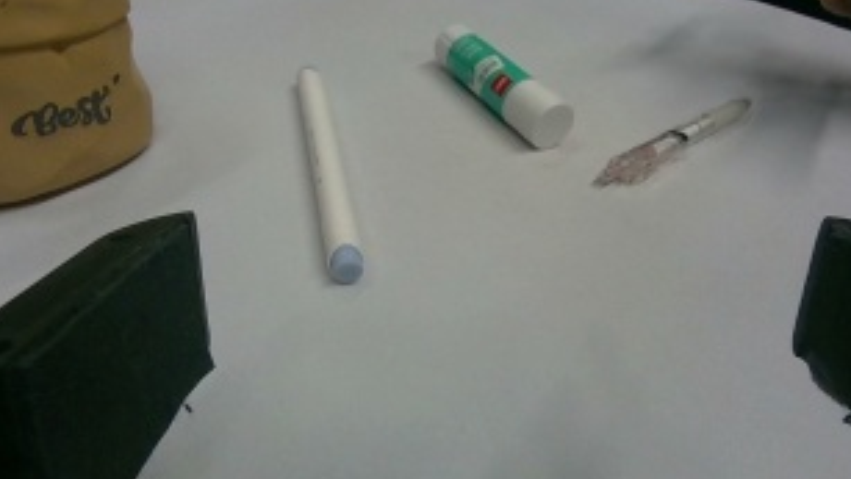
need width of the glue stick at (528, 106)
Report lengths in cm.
2.3 centimeters
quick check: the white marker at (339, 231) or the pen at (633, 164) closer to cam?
the white marker
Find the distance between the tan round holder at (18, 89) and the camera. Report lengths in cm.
19.2 centimeters
